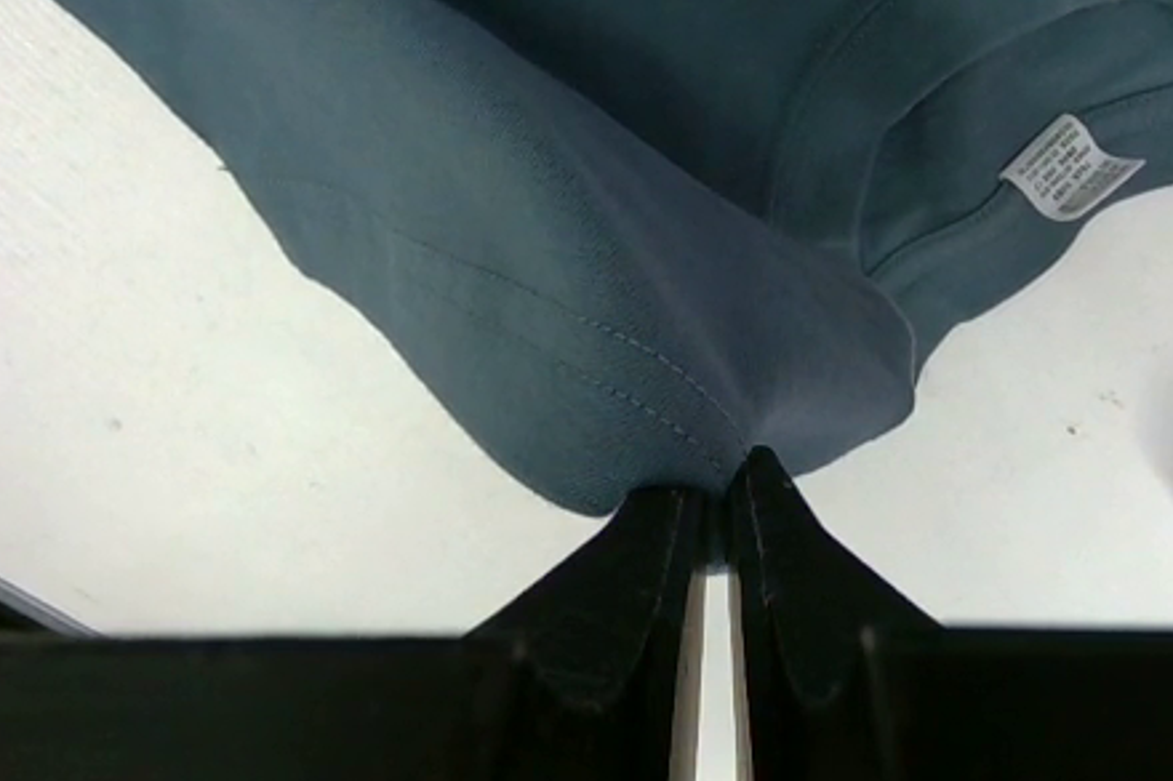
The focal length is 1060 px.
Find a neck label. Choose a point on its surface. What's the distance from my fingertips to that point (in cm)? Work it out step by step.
Where the fingertips would meet: pixel (716, 460), depth ~ 14.9 cm
Neck label: pixel (1070, 169), depth ~ 27.3 cm
Ahead = object depth - fingertip depth = 27.3 - 14.9 = 12.4 cm
Right of the fingertips ~ 9.2 cm
Down from the fingertips ~ -5.8 cm
Total distance = sqrt(ahead**2 + right**2 + down**2) = sqrt(12.4**2 + 9.2**2 + (-5.8)**2) = 16.5 cm
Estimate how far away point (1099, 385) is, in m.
0.341
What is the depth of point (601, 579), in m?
0.092
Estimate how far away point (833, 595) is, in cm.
8.8
